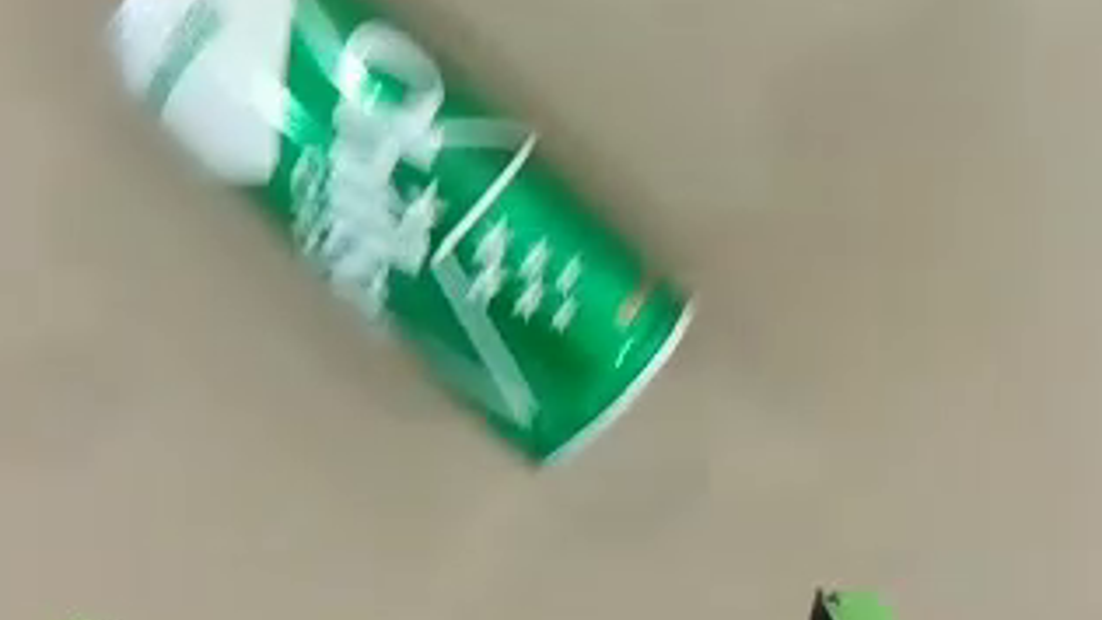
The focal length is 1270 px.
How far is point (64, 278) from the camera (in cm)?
30.3
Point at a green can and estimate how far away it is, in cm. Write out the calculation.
Pixel: (418, 194)
Edges: (316, 265), (473, 91)
Size in the image = sqrt((473 - 316)**2 + (265 - 91)**2) = 234 px
Physical size ~ 4.6 cm
Depth = focal length * physical size / size in the image = 1270 * 4.6 / 234 = 25.0 cm
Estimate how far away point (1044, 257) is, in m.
0.260
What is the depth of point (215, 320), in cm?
29.8
